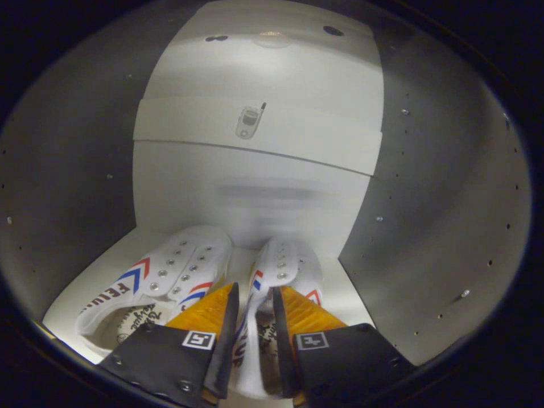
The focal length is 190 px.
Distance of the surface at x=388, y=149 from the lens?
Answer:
0.19 m.
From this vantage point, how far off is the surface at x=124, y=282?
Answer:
0.11 m.
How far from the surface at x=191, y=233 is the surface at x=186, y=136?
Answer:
0.14 m.
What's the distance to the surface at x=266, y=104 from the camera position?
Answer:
0.19 m.
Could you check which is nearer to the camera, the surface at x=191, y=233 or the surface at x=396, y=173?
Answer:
The surface at x=396, y=173.
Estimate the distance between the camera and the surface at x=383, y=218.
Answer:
0.18 m.
